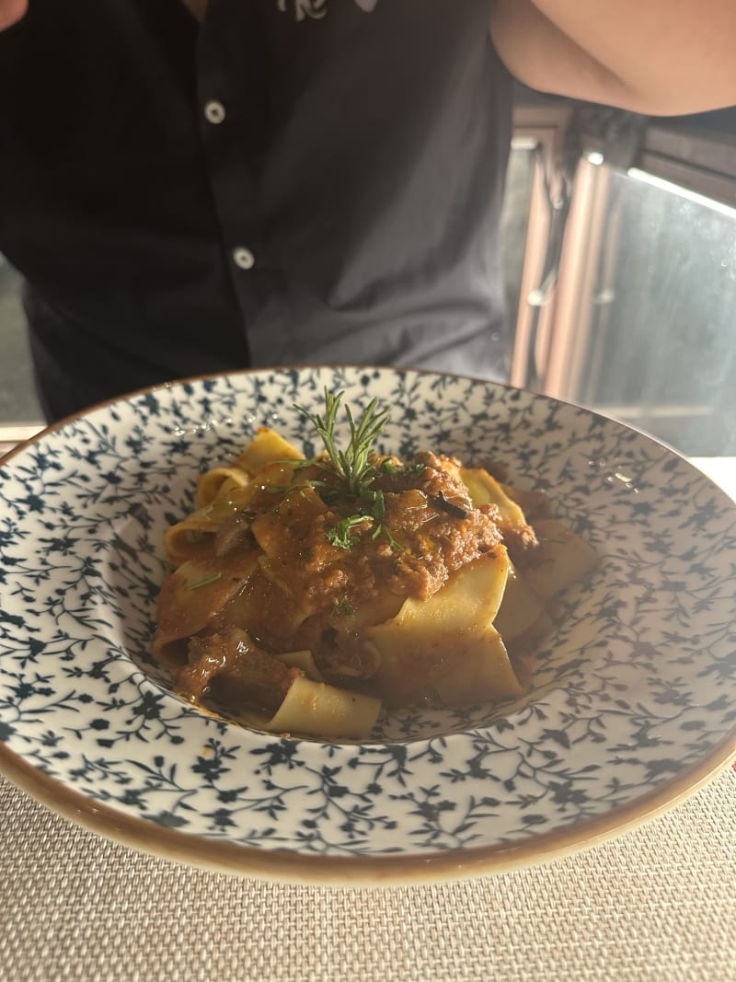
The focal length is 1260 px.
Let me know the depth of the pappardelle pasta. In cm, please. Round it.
Roughly 44cm.
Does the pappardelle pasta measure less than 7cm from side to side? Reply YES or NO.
NO.
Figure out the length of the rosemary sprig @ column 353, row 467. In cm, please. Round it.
Roughly 6cm.
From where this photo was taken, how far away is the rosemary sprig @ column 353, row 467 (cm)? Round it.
Roughly 46cm.
